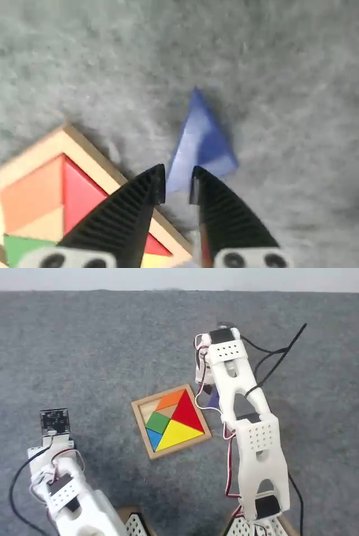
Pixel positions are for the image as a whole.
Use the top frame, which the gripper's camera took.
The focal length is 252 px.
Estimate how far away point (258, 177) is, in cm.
14.5
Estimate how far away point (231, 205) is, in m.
0.099
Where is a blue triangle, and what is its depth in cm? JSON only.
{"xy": [200, 145], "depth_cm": 13.4}
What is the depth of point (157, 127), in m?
0.132
